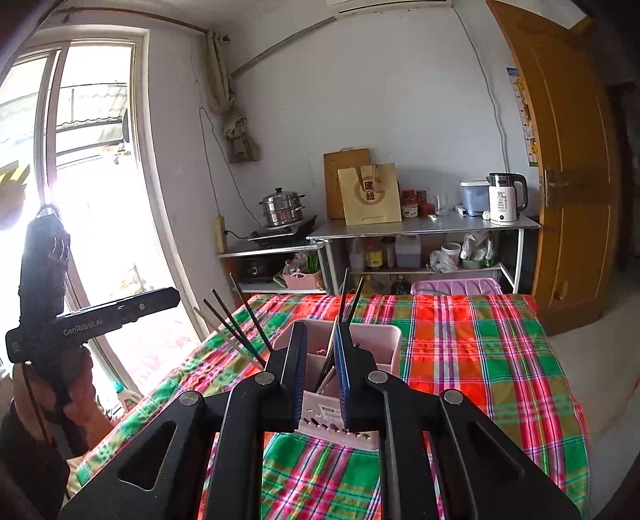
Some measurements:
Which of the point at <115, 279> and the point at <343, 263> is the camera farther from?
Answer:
point at <115, 279>
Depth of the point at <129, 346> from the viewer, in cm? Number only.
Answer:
178
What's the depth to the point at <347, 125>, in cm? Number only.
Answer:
139
